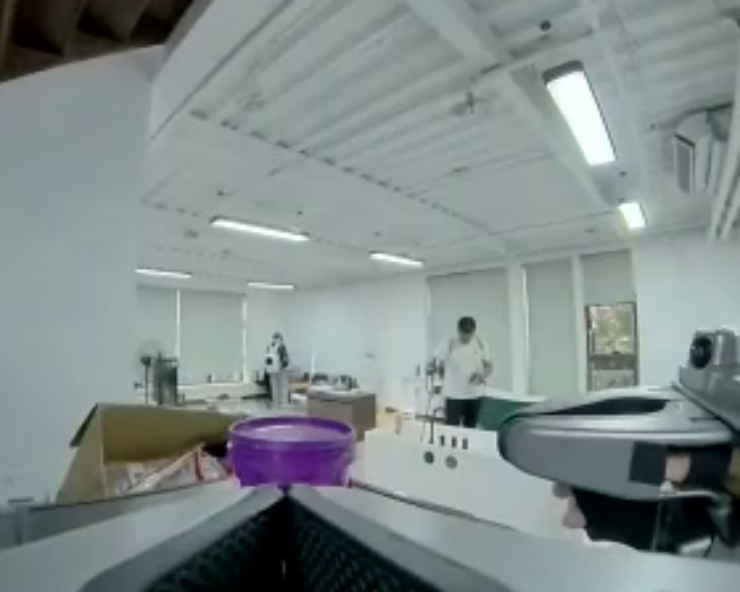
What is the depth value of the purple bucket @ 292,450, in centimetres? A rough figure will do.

43

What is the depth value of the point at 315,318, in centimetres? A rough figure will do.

581

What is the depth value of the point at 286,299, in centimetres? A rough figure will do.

577

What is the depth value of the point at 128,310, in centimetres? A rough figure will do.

147

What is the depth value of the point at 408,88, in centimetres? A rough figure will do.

234

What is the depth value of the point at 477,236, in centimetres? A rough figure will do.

494

